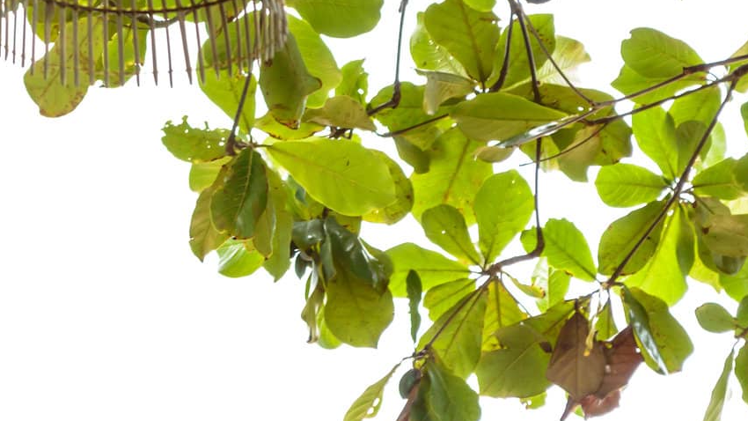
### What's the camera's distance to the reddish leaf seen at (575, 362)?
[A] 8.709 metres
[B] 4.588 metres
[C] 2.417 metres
[C] 2.417 metres

